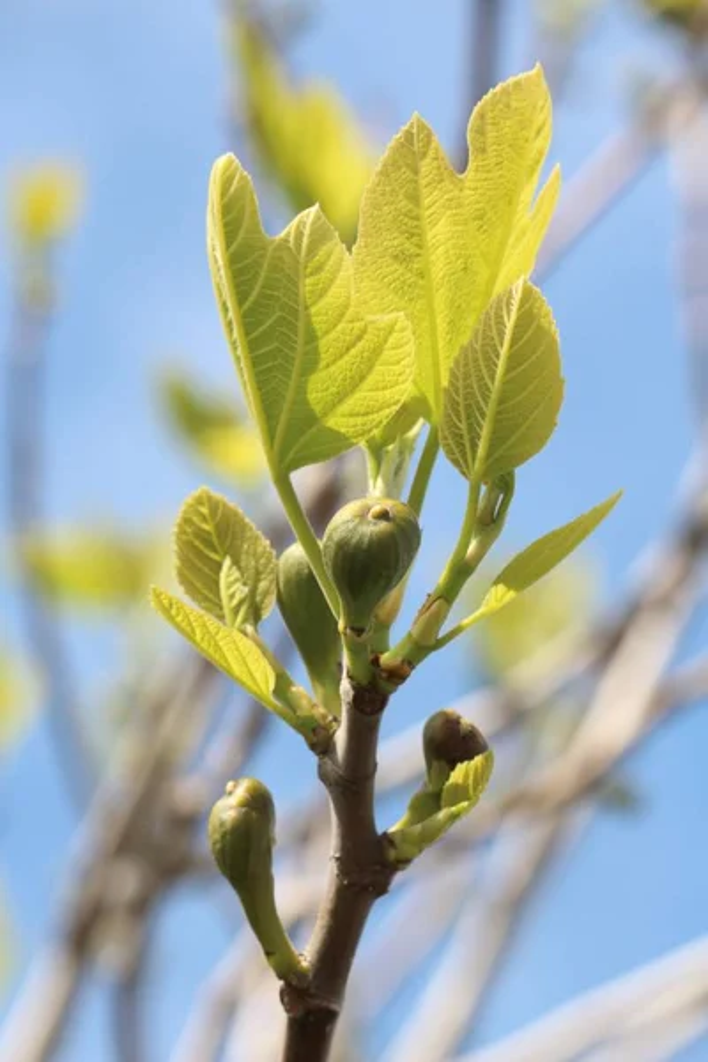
**Question:** Between the green leaf seen at 457,223 and the unripe fig seen at 253,868, which object is physically bigger?
**Answer:** Larger one: the green leaf.

**Question:** Does the brown branch seen at 346,877 stretch wider than 2 cm? (yes/no)
**Answer:** No

**Question:** For this image, determine the depth of the brown branch seen at 346,877. (in cm) A rough figure will do.
**Answer:** Close to 34 cm.

**Question:** What's the depth of the green leaf seen at 457,223 in this frame? (in cm) A rough figure will do.
**Answer:** It's roughly 36 cm from the lens.

